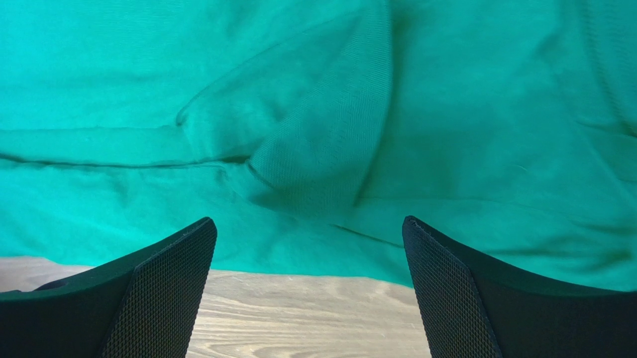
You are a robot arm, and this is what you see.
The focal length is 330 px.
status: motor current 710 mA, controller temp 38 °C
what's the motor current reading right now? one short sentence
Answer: the motor current is 710 mA.
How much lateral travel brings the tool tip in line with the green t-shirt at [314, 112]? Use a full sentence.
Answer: I need to move sideways to line up with the green t-shirt at [314, 112], and the move is 0.1 in to the right.
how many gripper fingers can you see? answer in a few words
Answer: two gripper fingers
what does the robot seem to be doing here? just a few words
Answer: handling or folding some cloth
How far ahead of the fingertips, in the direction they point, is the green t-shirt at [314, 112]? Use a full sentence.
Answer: To be level with the green t-shirt at [314, 112], the gripper must still advance 2.4 in.
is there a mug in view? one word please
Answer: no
